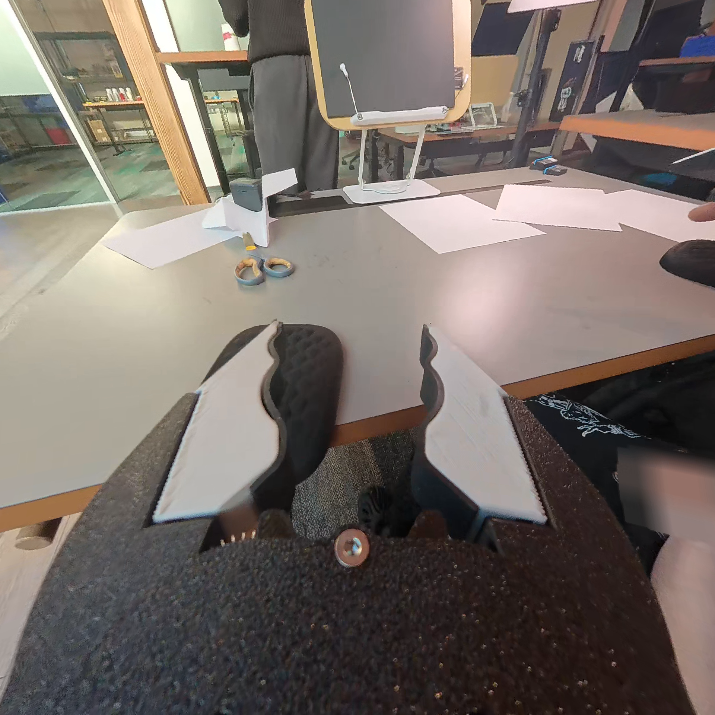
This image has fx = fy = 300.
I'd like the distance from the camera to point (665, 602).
19.1 cm.
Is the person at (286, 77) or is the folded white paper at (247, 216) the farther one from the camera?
The person.
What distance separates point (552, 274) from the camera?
43.1 cm.
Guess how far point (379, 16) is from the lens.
58.4 cm.
